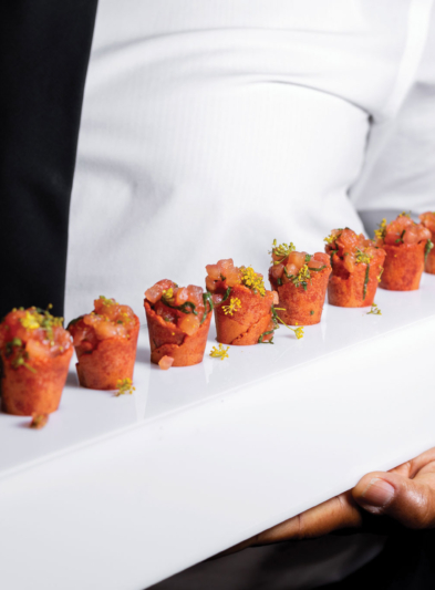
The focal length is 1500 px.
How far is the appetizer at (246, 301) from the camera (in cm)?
73.4
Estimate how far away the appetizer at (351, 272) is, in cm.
79.0
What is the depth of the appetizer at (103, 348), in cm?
69.0
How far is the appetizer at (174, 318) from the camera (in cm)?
71.2
